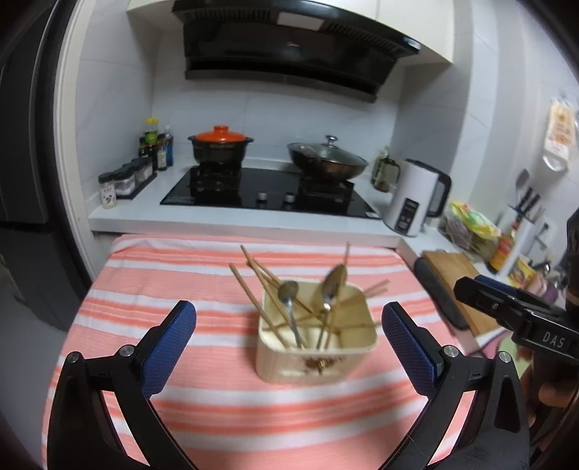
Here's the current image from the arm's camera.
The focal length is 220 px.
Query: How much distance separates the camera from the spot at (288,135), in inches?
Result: Approximately 39.8 inches.
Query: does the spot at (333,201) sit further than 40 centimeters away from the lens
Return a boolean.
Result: true
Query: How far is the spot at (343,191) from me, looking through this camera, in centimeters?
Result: Its depth is about 83.4 centimeters.
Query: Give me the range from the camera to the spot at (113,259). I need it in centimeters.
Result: About 45.7 centimeters from the camera.
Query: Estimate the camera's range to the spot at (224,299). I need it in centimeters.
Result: Estimated at 43.2 centimeters.
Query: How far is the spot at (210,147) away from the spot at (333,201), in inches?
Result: It's about 18.9 inches.
